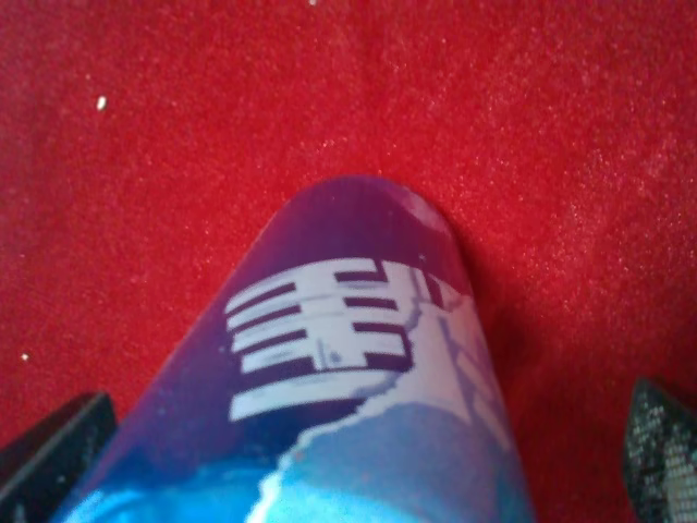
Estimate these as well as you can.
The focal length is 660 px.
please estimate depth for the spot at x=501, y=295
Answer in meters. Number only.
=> 0.216
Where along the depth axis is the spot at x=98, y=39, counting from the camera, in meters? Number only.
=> 0.195
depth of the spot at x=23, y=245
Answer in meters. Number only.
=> 0.218
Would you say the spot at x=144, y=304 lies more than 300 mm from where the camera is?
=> No.
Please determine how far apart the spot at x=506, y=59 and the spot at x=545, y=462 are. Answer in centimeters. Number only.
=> 13.9
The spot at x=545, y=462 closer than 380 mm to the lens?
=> Yes.
